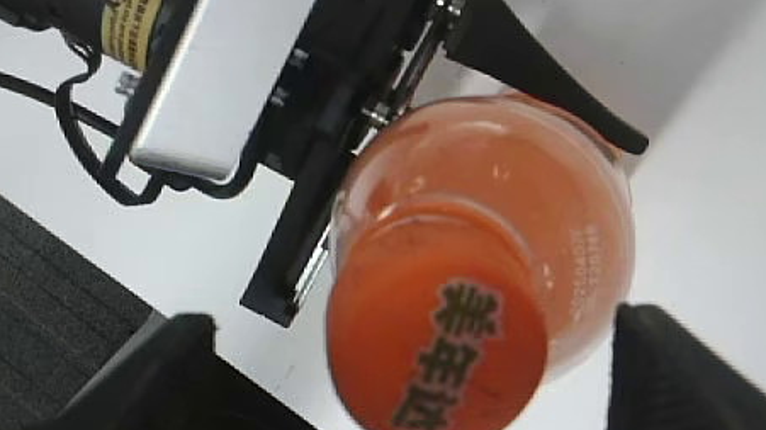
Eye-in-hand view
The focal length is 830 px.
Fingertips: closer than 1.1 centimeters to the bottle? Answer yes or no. No.
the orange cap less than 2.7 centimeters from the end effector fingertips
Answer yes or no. Yes.
